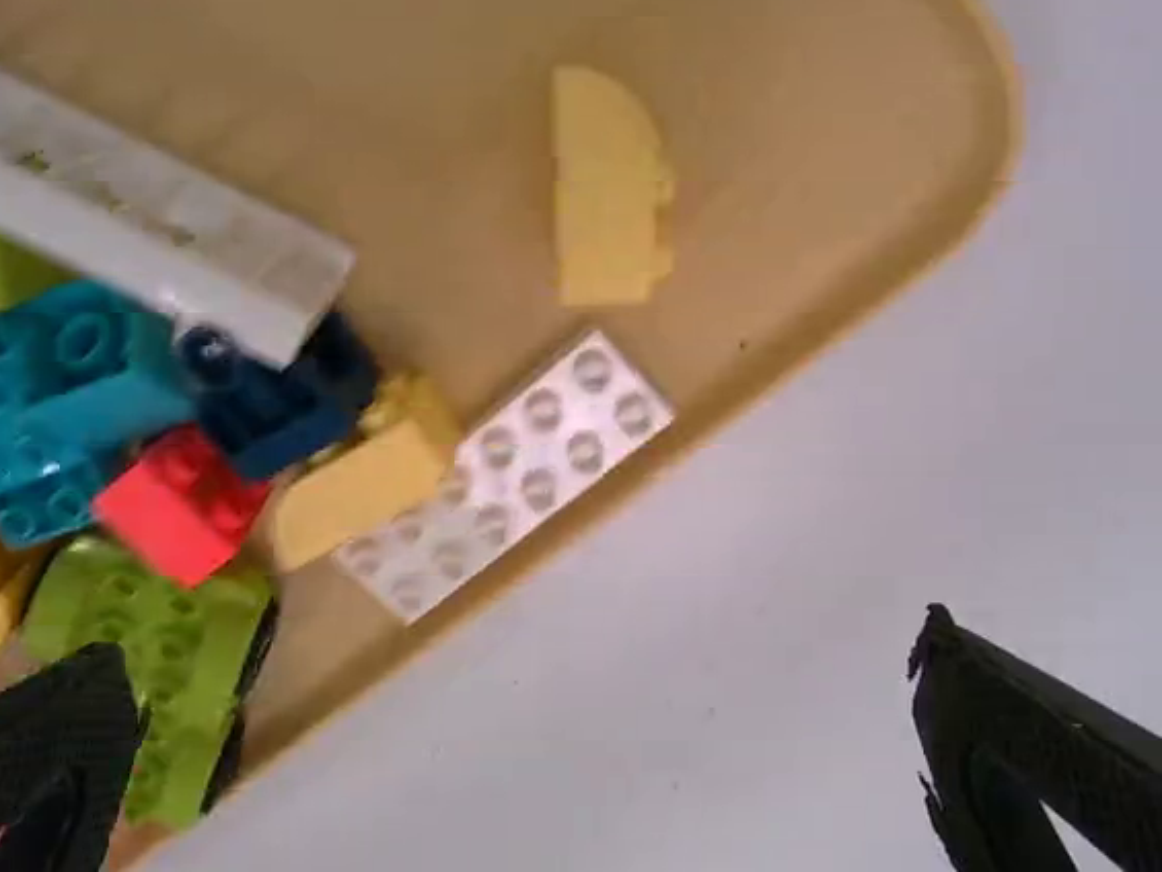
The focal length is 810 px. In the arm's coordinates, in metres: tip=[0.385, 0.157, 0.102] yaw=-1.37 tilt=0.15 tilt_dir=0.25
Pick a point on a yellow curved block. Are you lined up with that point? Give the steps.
Yellow curved block: pixel (607, 196)
Spot straight below the gripper: (527, 380)
Gap right in the picture ≈ 0.017 m
Gap up in the picture ≈ 0.049 m
Picture right, in the arm's axes = (cos(yaw), sin(yaw)) = (cos(-1.37), sin(-1.37)) = (0.199, -0.980)
Picture up, in the arm's axes = (-sin(yaw), cos(yaw)) = (0.980, 0.199)
Move = gap right × picture right + gap up × picture up = 0.017 × (0.199, -0.980) + 0.049 × (0.980, 0.199) = (0.051, -0.007) m
Goal = tip + move = (0.385, 0.157) + (0.051, -0.007) = (0.436, 0.150) m
Distance to move = √(0.051² + (-0.007)²) = 0.051 m
Lined up (within 0.02 m)? 0.051 ≥ 0.02, so no
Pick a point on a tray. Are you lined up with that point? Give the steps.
Tray: pixel (823, 114)
Spot straight below the gripper: (527, 380)
Gap right in the picture ≈ 0.070 m
Gap up in the picture ≈ 0.065 m
Picture right, in the arm's axes = (cos(yaw), sin(yaw)) = (cos(-1.37), sin(-1.37)) = (0.199, -0.980)
Picture up, in the arm's axes = (-sin(yaw), cos(yaw)) = (0.980, 0.199)
Move = gap right × picture right + gap up × picture up = 0.070 × (0.199, -0.980) + 0.065 × (0.980, 0.199) = (0.078, -0.056) m
Goal = tip + move = (0.385, 0.157) + (0.078, -0.056) = (0.463, 0.101) m
Distance to move = √(0.078² + (-0.056)²) = 0.096 m
Lined up (within 0.02 m)? 0.096 ≥ 0.02, so no
